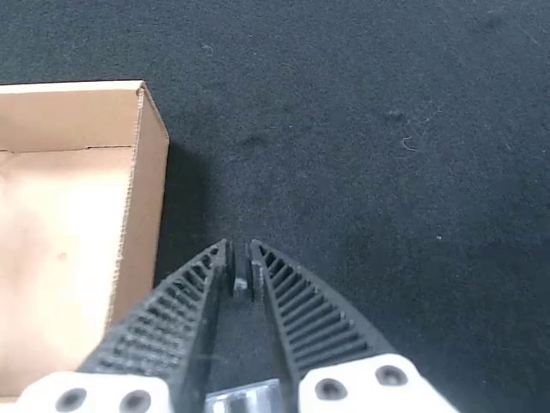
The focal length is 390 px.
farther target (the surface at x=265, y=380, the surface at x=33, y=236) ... The surface at x=33, y=236
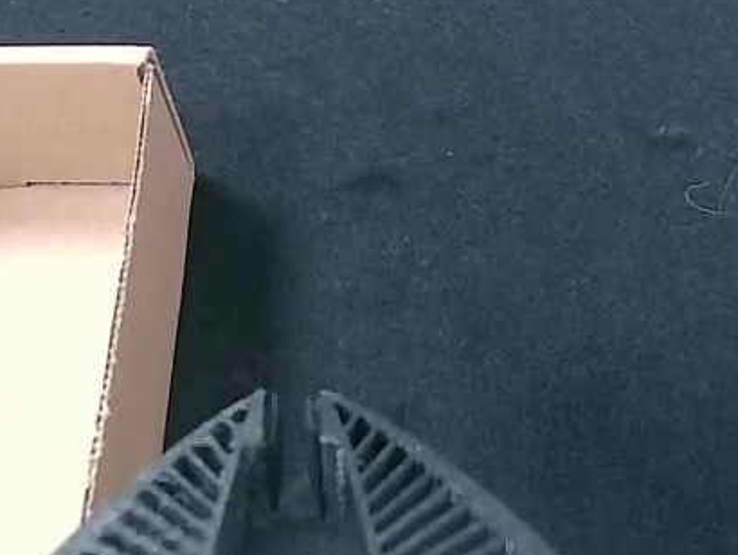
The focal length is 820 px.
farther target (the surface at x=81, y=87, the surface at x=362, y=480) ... The surface at x=81, y=87
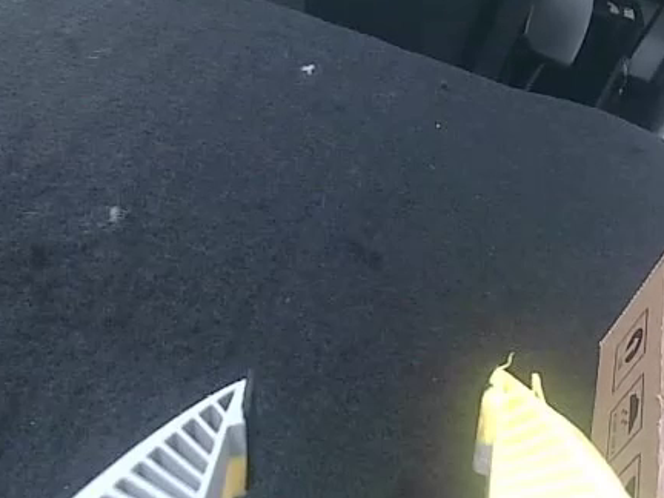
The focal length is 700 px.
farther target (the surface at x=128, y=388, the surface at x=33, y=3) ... The surface at x=33, y=3
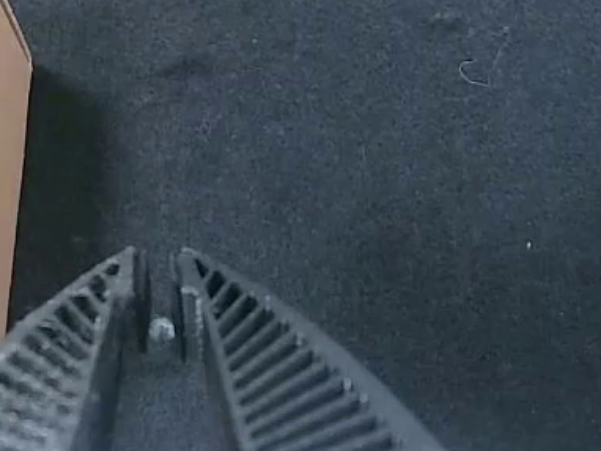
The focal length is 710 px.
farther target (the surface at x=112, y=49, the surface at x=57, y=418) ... The surface at x=112, y=49
